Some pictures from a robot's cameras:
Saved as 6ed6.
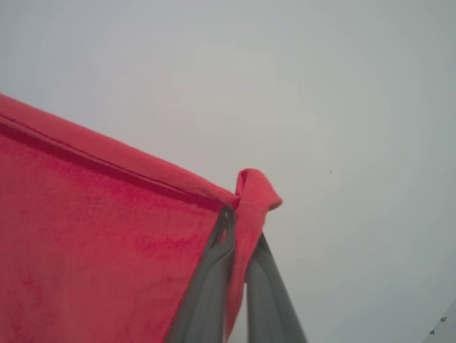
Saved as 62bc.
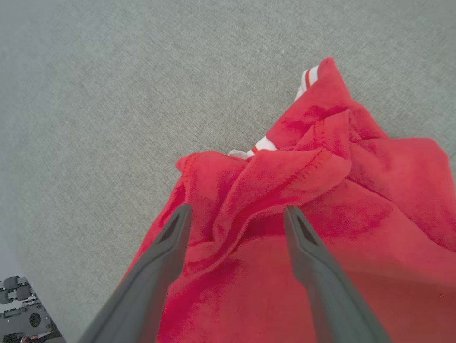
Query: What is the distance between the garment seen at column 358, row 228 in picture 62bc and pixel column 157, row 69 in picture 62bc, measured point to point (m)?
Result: 0.192
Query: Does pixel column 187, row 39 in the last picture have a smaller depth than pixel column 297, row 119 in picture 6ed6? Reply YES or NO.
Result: YES
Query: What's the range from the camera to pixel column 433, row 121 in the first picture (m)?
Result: 0.316
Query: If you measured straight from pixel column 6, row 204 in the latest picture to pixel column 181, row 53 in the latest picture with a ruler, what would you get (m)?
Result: 0.220
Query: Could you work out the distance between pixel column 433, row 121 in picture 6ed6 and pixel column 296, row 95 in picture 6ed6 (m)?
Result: 0.198
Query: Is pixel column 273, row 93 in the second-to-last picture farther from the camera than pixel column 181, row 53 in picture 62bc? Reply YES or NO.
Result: YES
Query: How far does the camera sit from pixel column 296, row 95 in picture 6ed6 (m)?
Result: 0.331
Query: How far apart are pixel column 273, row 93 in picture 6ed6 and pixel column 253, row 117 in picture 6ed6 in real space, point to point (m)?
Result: 0.043
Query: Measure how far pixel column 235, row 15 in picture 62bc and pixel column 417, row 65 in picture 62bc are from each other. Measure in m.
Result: 0.146
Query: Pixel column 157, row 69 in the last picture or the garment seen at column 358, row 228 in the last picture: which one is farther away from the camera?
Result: pixel column 157, row 69 in the last picture
